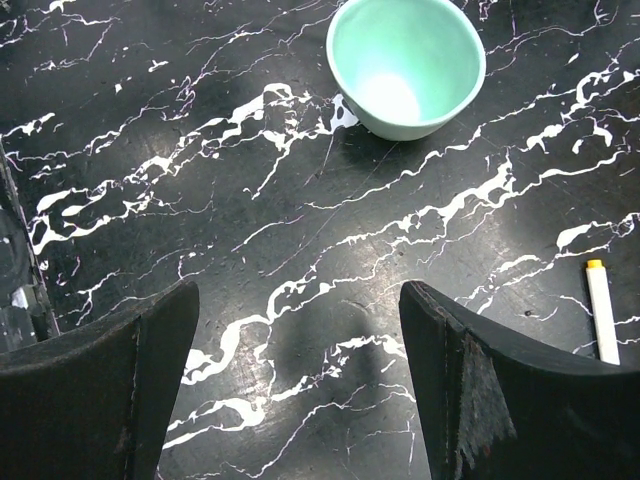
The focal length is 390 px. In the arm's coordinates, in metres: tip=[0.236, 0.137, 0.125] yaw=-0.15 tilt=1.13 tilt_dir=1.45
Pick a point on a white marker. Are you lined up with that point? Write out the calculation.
White marker: pixel (596, 274)
Going straight down, the gripper lands at: (315, 311)
Error right in the picture ≈ 0.178 m
Error up in the picture ≈ 0.020 m
Picture right, in the arm's axes = (cos(yaw), sin(yaw)) = (cos(-0.15), sin(-0.15)) = (0.989, -0.149)
Picture up, in the arm's axes = (-sin(yaw), cos(yaw)) = (0.149, 0.989)
Move = error right * picture right + error up * picture up = 0.178 * (0.989, -0.149) + 0.020 * (0.149, 0.989) = (0.179, -0.007) m
Target = tip + move = (0.236, 0.137) + (0.179, -0.007) = (0.415, 0.130) m
Length of the move = sqrt(0.179^2 + (-0.007)^2) = 0.179 m
Lined up (within 0.02 m)? 0.179 >= 0.02, so no
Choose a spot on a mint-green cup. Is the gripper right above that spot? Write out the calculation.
Mint-green cup: pixel (407, 62)
Going straight down, the gripper lands at: (315, 311)
Error right in the picture ≈ 0.065 m
Error up in the picture ≈ 0.165 m
Picture right, in the arm's axes = (cos(yaw), sin(yaw)) = (cos(-0.15), sin(-0.15)) = (0.989, -0.149)
Picture up, in the arm's axes = (-sin(yaw), cos(yaw)) = (0.149, 0.989)
Move = error right * picture right + error up * picture up = 0.065 * (0.989, -0.149) + 0.165 * (0.149, 0.989) = (0.089, 0.153) m
Target = tip + move = (0.236, 0.137) + (0.089, 0.153) = (0.325, 0.290) m
Length of the move = sqrt(0.089^2 + 0.153^2) = 0.177 m
Lined up (within 0.02 m)? 0.177 >= 0.02, so no
